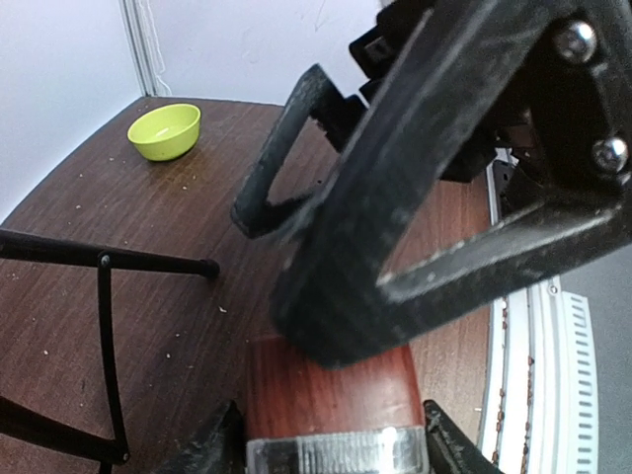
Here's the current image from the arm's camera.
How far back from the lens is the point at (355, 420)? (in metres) 0.063 metres
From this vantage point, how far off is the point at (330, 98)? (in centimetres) 13.6 centimetres
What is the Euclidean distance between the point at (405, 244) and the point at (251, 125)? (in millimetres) 321 millimetres
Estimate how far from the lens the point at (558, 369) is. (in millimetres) 251 millimetres
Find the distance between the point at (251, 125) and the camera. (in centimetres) 50.6 centimetres
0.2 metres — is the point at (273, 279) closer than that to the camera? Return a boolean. false
